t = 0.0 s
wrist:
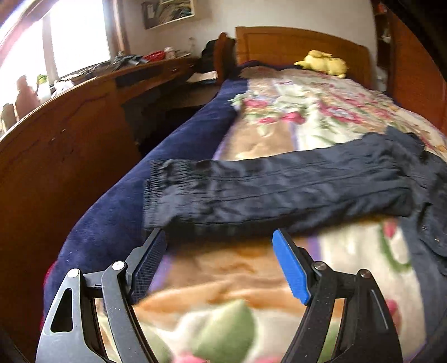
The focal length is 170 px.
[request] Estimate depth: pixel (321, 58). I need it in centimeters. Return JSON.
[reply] {"estimate_cm": 88}
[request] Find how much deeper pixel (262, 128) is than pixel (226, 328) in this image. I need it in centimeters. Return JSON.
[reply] {"estimate_cm": 25}
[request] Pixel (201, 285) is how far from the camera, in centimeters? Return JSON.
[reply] {"estimate_cm": 13}
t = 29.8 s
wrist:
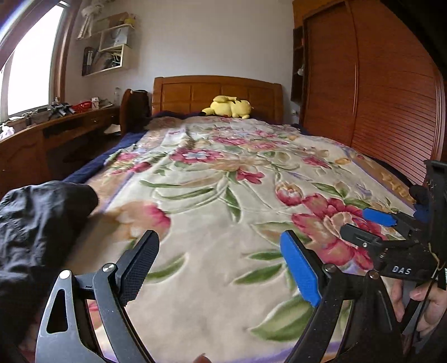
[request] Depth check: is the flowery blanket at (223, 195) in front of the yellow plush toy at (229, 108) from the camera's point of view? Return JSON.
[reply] {"estimate": true}
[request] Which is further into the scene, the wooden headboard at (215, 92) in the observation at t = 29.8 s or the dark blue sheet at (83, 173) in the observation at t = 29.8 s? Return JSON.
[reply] {"estimate": "wooden headboard"}
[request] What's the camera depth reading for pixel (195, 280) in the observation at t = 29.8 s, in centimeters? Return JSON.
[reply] {"estimate_cm": 21}
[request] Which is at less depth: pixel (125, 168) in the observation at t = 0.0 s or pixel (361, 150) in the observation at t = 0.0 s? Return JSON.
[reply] {"estimate": "pixel (361, 150) in the observation at t = 0.0 s"}
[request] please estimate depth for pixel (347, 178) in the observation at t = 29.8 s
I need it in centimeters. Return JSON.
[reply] {"estimate_cm": 54}
